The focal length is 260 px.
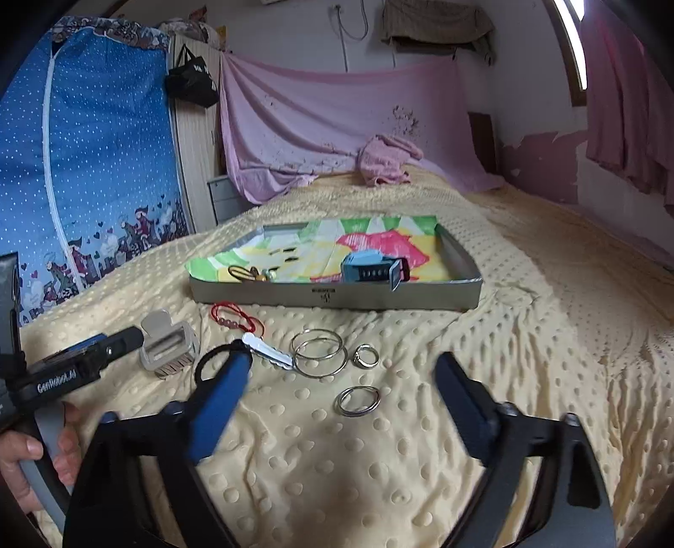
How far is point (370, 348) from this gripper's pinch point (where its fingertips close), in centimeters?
8.4

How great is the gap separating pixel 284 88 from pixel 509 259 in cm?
178.3

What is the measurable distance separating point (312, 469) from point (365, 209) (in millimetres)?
666

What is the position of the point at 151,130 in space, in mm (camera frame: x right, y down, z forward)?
(-865, -712, 800)

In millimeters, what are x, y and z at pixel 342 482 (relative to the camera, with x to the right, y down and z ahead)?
(2, 107, 110)

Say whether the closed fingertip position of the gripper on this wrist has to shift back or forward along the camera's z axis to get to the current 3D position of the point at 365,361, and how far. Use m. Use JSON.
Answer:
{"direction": "forward", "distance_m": 0.069}

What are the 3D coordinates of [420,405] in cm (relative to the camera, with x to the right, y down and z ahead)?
(5.4, 8.0, 15.2)

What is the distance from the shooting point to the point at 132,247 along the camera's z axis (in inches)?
30.91

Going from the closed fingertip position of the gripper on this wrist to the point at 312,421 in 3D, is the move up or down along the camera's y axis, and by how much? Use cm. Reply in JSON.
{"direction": "down", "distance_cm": 5.6}

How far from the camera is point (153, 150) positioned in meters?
0.84

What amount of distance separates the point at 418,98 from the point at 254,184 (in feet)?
4.02

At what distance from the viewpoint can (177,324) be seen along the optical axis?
0.21 m

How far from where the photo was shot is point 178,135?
1.05 meters

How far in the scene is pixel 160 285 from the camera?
331 millimetres

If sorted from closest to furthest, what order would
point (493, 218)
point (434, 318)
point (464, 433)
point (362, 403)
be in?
point (464, 433), point (362, 403), point (434, 318), point (493, 218)

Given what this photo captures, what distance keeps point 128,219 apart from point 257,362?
3.291 ft

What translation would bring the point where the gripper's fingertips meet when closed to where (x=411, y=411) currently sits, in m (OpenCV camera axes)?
(0.045, 0.045, 0.019)

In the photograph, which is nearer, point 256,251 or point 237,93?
point 256,251

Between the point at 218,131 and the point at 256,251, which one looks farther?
the point at 218,131

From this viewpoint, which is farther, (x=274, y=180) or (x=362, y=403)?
(x=274, y=180)

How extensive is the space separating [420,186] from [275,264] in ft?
2.69

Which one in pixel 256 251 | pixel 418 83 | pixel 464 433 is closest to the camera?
pixel 464 433

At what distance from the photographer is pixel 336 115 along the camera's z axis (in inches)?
56.59

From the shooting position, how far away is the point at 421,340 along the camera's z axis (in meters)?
0.21

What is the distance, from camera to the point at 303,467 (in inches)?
4.74

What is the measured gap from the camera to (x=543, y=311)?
21.9 centimetres

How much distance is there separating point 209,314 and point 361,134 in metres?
1.57
